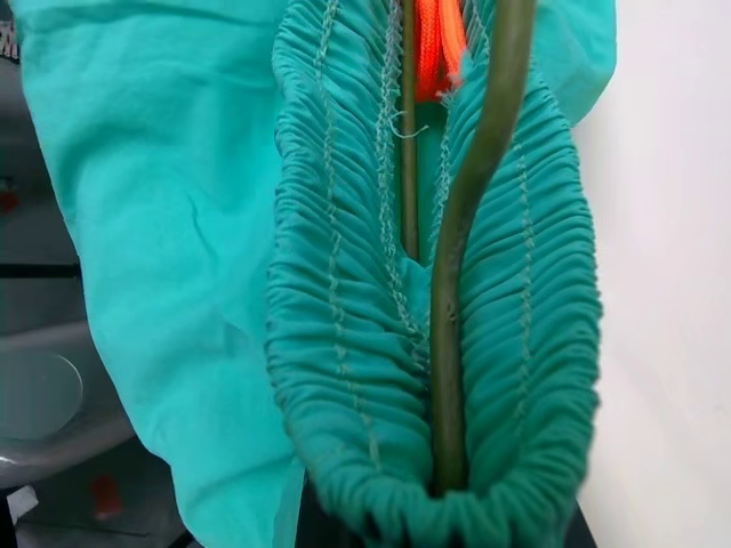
The spot at pixel (384, 105) is how far from the camera? 10.8 cm
What's the distance from my viewpoint to the spot at pixel (296, 313)? 7.7 cm
farther from camera: the spot at pixel (125, 322) than the spot at pixel (297, 81)? True or false? True
